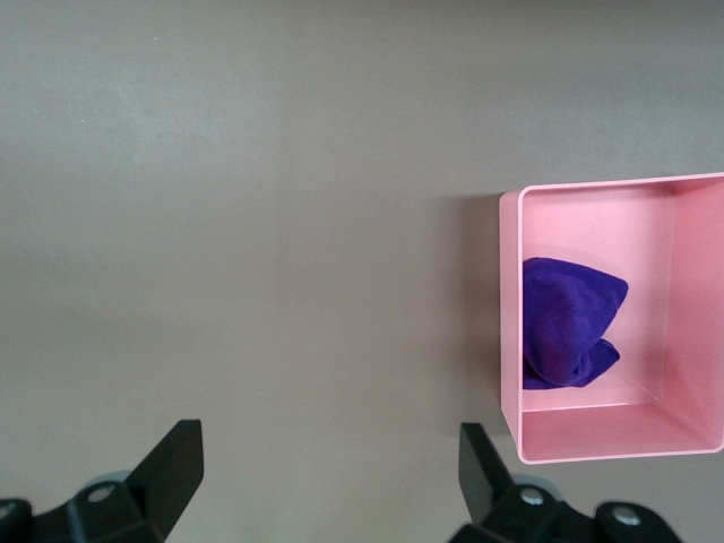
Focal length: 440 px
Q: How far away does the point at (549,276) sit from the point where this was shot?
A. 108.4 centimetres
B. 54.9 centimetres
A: B
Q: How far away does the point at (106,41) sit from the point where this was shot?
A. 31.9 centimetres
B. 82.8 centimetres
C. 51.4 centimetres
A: C
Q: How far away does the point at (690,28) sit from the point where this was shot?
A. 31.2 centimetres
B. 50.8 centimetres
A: B
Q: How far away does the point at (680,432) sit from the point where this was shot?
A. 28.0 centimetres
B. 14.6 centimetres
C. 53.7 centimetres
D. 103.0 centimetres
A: C
